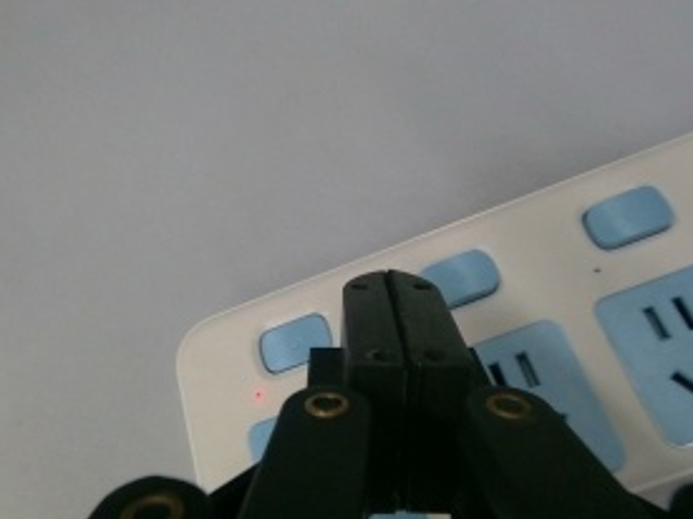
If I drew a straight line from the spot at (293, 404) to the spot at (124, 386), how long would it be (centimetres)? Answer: 12.3 cm.
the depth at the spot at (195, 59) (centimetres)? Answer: 22.1 cm.
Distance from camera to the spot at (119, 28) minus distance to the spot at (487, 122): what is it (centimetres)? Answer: 5.7 cm.
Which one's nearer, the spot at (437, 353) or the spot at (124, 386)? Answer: The spot at (437, 353).
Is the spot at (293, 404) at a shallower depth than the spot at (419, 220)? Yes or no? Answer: Yes.
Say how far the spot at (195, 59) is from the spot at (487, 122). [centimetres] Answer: 12.0 cm.
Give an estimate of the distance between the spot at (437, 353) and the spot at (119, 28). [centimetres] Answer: 22.7 cm.
